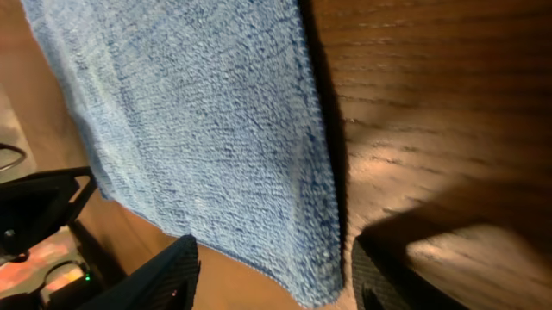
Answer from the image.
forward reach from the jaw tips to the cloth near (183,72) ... 6 centimeters
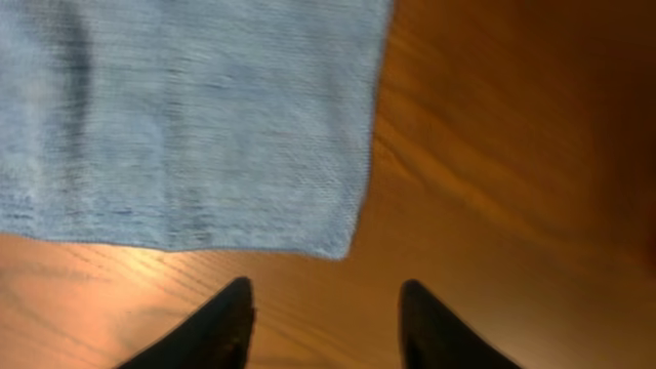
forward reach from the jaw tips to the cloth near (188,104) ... 16 centimeters
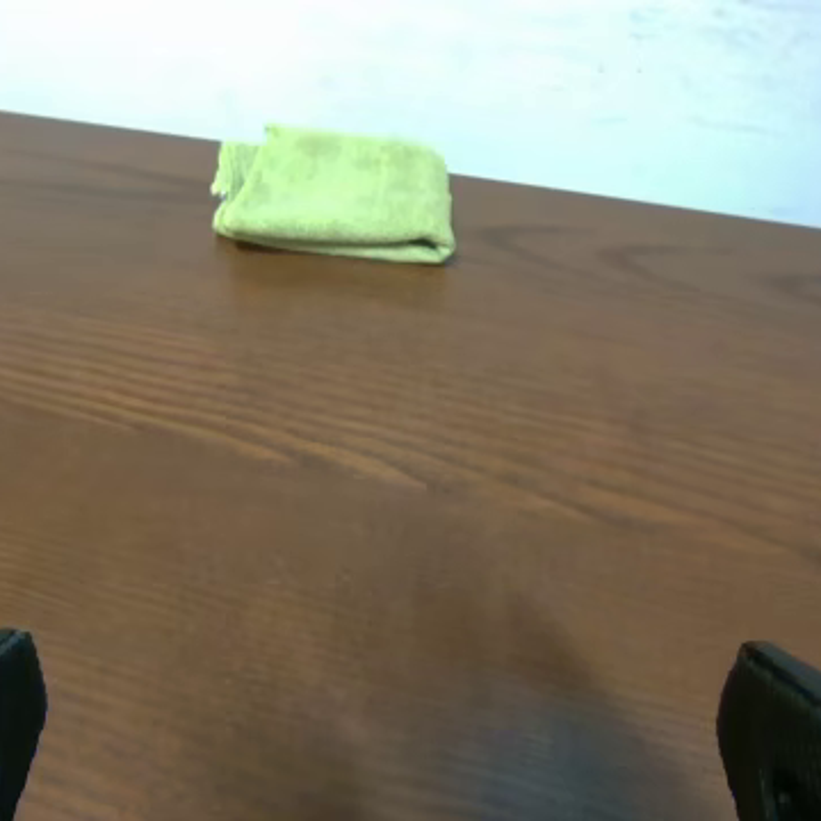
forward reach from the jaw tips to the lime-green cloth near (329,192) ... 42 centimeters
